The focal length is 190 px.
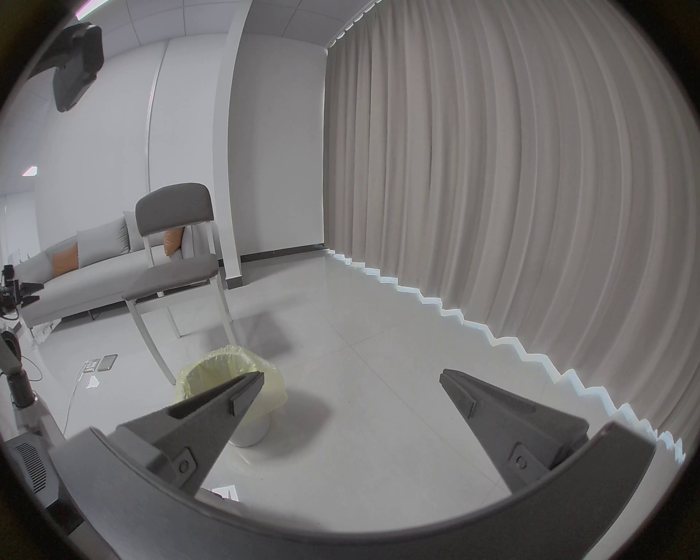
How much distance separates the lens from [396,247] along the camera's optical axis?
1.49m

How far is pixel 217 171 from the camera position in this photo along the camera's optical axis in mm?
1097

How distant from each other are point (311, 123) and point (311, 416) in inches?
109.36

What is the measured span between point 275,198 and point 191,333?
171.6 centimetres

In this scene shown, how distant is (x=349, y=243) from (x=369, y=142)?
3.295ft

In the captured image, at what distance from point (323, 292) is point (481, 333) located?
3.608 ft

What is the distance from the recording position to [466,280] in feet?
3.41

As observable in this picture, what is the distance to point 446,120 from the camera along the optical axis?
83.8 cm

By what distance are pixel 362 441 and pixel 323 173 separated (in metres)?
2.57

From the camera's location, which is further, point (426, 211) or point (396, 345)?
point (426, 211)

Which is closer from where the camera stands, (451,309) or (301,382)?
(301,382)

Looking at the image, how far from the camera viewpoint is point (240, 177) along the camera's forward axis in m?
1.74

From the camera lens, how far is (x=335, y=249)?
2257 mm

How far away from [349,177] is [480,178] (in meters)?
1.27

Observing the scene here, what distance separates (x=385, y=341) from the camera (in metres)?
0.92

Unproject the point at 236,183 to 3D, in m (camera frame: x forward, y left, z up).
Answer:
(1.741, 1.251, 1.061)

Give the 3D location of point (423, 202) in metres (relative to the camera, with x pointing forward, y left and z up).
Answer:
(1.180, -0.497, 0.528)

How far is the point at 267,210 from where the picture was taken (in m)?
2.03

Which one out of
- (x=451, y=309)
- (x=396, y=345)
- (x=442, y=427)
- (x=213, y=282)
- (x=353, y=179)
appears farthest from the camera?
(x=353, y=179)

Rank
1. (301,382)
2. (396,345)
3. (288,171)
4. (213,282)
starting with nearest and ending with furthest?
(213,282) → (301,382) → (396,345) → (288,171)

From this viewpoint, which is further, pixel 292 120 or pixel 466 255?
pixel 292 120

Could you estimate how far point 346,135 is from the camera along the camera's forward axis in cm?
164.2

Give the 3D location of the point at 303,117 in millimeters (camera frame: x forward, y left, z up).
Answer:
(1822, 573, 1984)
